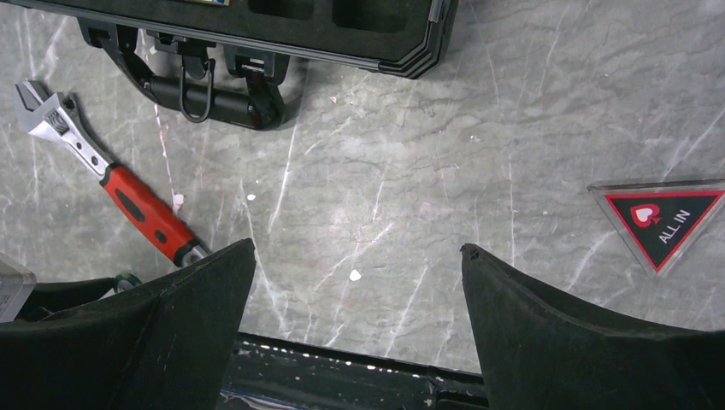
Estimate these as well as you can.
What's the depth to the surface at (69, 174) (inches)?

14.6in

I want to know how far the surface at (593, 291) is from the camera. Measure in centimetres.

23.8cm

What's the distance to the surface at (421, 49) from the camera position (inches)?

7.2in

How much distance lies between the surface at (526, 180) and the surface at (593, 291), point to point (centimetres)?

8.5cm

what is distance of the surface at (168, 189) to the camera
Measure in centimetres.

33.2cm

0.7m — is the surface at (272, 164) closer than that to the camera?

yes

